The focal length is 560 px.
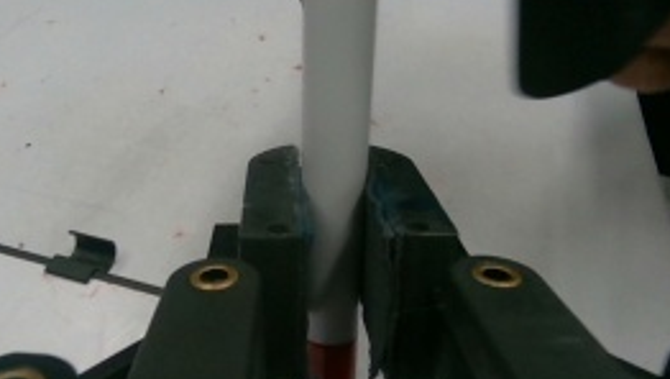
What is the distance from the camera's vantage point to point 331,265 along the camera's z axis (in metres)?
0.093

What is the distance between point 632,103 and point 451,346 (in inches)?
10.62

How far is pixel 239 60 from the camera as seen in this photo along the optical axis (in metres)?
0.305

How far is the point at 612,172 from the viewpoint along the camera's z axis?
252mm

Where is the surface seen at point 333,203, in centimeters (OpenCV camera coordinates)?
(0.0, 0.2, 9.0)

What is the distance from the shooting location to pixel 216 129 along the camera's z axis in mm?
255

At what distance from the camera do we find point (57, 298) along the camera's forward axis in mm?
172

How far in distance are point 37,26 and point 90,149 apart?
135 mm

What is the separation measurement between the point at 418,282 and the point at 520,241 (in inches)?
5.84

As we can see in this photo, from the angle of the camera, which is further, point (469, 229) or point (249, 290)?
point (469, 229)

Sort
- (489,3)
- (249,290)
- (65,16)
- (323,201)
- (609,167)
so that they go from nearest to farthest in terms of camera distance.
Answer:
1. (249,290)
2. (323,201)
3. (609,167)
4. (65,16)
5. (489,3)

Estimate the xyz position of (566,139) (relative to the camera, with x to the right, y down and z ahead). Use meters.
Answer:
(0.108, -0.023, 0.269)

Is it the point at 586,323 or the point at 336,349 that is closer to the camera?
the point at 336,349

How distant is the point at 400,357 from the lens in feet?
0.259

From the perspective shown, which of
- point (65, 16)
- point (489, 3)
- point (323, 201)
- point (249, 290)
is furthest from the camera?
point (489, 3)

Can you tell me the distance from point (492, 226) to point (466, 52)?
5.62 inches

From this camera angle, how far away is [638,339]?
183 mm

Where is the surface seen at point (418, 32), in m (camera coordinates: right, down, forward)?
(0.049, -0.094, 0.344)

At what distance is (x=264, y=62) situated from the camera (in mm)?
305

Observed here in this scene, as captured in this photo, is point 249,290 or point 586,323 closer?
point 249,290

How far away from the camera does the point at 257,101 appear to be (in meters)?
0.275

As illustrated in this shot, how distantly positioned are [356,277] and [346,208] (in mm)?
13

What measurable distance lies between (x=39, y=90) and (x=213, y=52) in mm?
93
